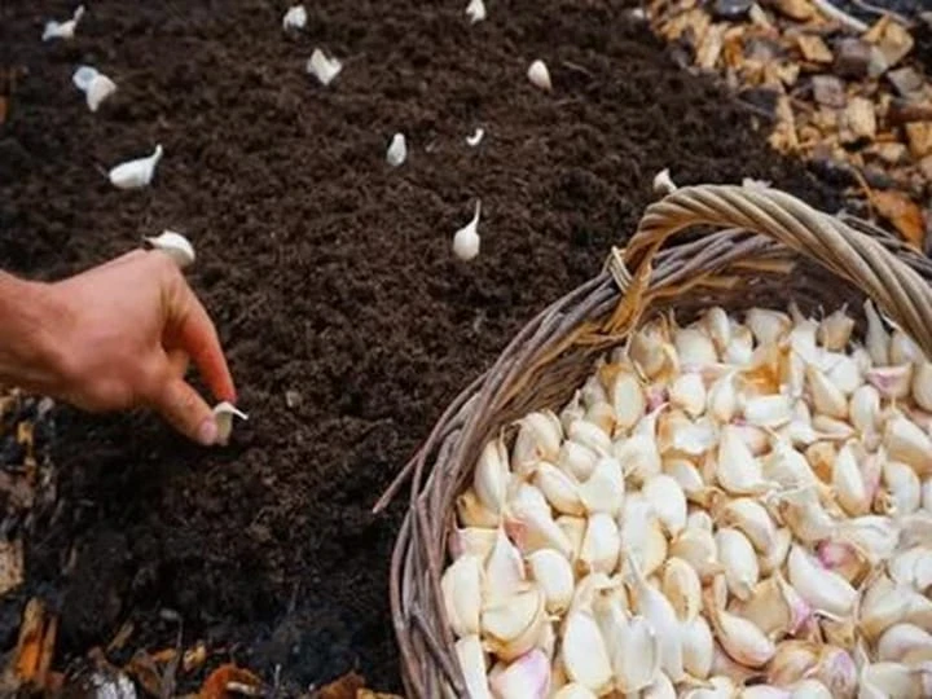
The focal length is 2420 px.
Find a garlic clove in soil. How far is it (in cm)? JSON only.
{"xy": [467, 237], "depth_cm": 143.1}
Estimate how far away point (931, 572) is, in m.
1.192
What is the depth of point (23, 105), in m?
1.673
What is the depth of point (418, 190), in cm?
149.1
